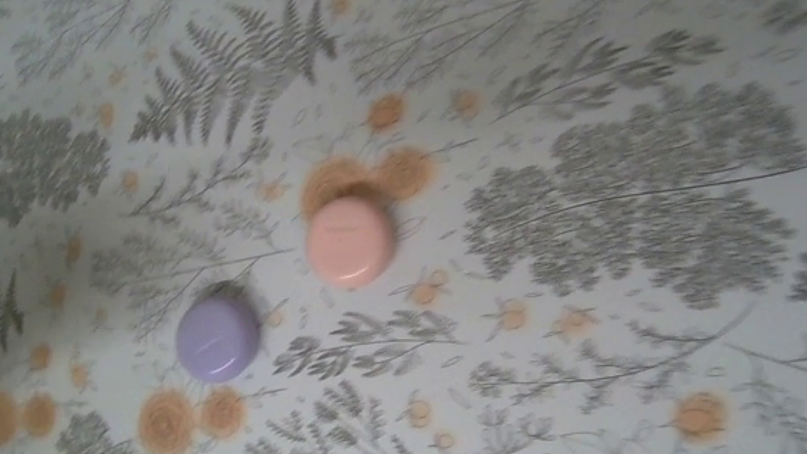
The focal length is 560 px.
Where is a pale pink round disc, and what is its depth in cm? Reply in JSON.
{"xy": [351, 233], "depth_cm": 29.4}
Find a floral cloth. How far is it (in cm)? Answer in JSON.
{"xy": [586, 125], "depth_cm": 28.1}
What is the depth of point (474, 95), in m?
0.30
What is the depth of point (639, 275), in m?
0.26
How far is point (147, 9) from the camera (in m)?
0.39
